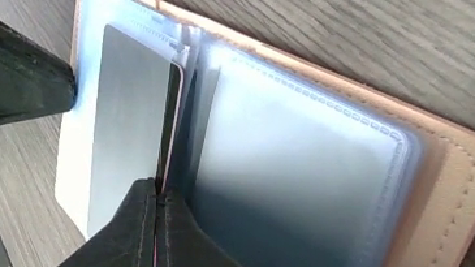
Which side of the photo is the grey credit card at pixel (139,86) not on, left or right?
right

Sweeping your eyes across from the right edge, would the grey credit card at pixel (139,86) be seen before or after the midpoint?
after

